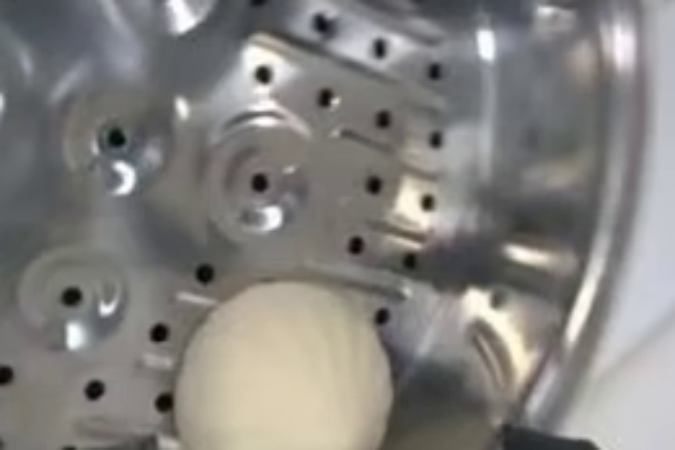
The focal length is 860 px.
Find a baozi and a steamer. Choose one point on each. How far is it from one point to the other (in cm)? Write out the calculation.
Baozi: at (283, 396), depth ≈ 27.4 cm
Steamer: at (549, 73), depth ≈ 28.5 cm
Gap across the image ≈ 13.8 cm
Depth gap = 28.5 − 27.4 = 1.1 cm
Total distance = √(gap across the image² + depth gap²) = √(13.8² + 1.1²) = 13.8 cm
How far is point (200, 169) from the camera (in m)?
0.28
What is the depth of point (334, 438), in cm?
27.8
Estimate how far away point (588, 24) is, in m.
0.27
